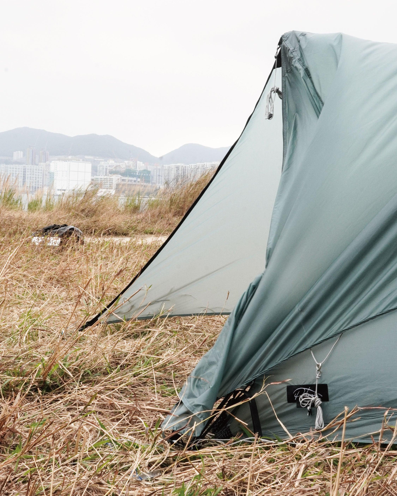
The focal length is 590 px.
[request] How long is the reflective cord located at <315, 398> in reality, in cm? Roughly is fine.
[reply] The true length of the reflective cord located at <315, 398>, not its pixel size, is 26 cm.
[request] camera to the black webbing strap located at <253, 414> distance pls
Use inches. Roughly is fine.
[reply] The black webbing strap located at <253, 414> lies at roughly 62 in from the camera.
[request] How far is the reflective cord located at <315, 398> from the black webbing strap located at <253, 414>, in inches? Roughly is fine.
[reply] The direct distance between the reflective cord located at <315, 398> and the black webbing strap located at <253, 414> works out to 7 in.
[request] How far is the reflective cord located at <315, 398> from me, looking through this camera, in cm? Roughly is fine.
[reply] The distance between the lens and the reflective cord located at <315, 398> is 155 cm.
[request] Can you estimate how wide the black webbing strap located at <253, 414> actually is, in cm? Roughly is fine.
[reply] For the black webbing strap located at <253, 414>, the width is 2 cm.
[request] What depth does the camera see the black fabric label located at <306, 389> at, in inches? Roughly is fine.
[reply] The distance between the lens and the black fabric label located at <306, 389> is 61 in.
